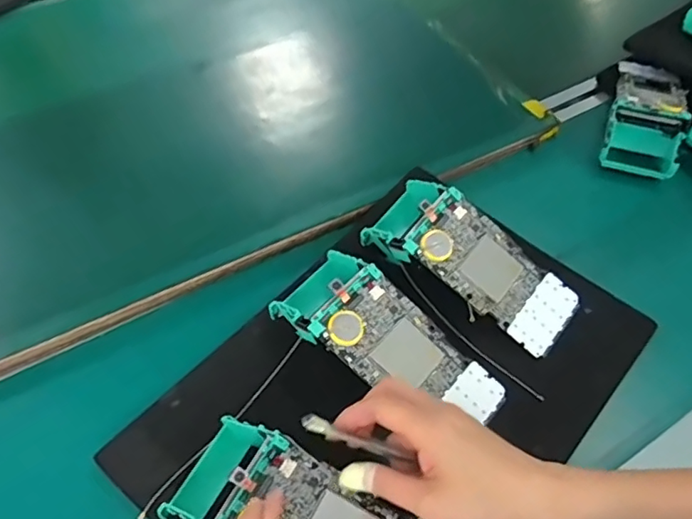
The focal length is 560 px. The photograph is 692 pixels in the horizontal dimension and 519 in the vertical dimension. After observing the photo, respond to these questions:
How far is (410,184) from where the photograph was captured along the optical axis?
47.6 cm

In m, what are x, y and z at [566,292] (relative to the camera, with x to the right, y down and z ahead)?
(0.175, 0.027, 0.426)

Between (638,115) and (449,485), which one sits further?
(638,115)

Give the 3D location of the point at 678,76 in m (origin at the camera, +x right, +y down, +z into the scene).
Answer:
(0.357, -0.195, 0.583)

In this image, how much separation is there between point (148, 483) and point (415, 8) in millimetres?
1373

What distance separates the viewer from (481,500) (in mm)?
289

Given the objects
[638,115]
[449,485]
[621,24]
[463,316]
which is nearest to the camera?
[449,485]

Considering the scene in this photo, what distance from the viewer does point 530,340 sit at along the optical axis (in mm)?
410

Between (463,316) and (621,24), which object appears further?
(621,24)

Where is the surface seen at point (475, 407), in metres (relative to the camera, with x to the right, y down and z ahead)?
(0.092, 0.105, 0.379)

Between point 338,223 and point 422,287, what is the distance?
0.112 m

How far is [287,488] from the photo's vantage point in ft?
1.062

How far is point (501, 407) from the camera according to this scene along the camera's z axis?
1.252 feet

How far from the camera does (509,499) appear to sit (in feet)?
0.945

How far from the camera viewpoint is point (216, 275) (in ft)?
1.556

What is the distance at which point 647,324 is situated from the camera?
422 mm

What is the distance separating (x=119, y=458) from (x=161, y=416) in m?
0.036

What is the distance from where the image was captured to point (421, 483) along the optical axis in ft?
0.988

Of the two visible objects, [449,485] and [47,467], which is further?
[47,467]

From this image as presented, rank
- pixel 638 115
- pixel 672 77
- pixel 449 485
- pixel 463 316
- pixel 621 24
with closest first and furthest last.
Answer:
1. pixel 449 485
2. pixel 463 316
3. pixel 638 115
4. pixel 672 77
5. pixel 621 24

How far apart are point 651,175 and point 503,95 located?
17.5 centimetres

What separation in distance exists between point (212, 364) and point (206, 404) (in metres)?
0.029

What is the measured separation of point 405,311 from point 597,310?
16.1cm
